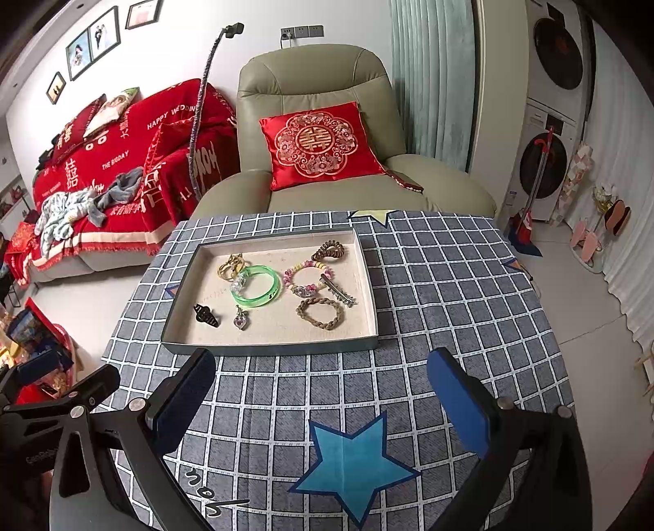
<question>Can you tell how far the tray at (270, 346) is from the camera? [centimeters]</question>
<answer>28.5 centimeters.</answer>
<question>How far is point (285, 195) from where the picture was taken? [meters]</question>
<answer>0.816 meters.</answer>
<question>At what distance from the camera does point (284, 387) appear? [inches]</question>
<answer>11.0 inches.</answer>
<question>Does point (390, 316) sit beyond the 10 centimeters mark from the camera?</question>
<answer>Yep.</answer>
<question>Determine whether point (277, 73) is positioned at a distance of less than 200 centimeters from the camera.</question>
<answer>Yep.</answer>
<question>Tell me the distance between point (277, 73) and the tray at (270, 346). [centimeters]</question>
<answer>116.6 centimeters.</answer>
